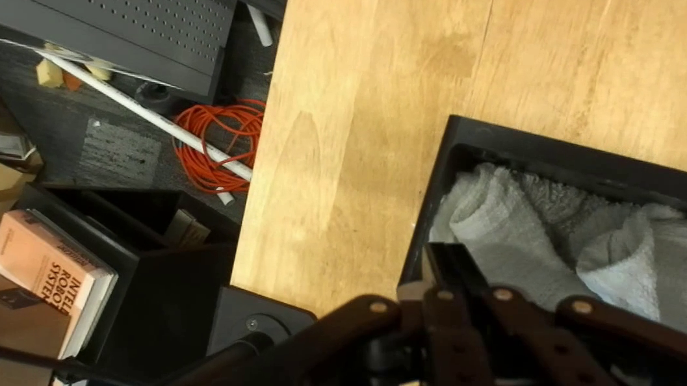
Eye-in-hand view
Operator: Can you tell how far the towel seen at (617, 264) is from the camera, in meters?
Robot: 0.176 m
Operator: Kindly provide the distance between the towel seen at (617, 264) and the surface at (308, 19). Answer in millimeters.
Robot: 272 mm
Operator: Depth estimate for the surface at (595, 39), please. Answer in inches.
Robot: 11.5 in
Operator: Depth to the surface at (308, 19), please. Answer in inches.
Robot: 14.1 in
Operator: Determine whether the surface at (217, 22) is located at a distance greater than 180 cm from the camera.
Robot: No
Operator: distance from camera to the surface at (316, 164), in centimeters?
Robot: 35.4 cm
